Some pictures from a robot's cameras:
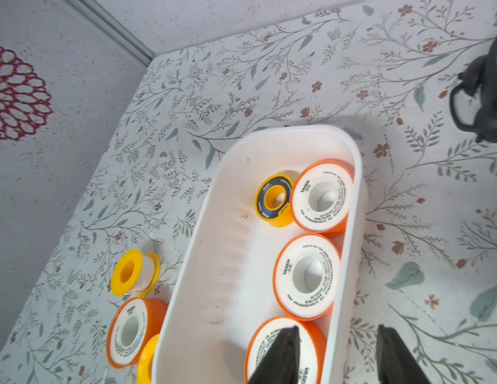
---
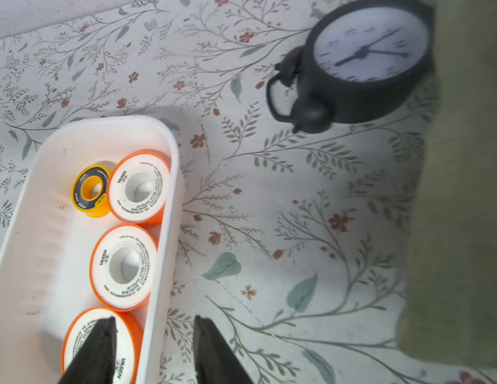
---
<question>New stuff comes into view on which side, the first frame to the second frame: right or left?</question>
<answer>right</answer>
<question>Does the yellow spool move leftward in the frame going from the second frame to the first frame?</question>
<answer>no</answer>
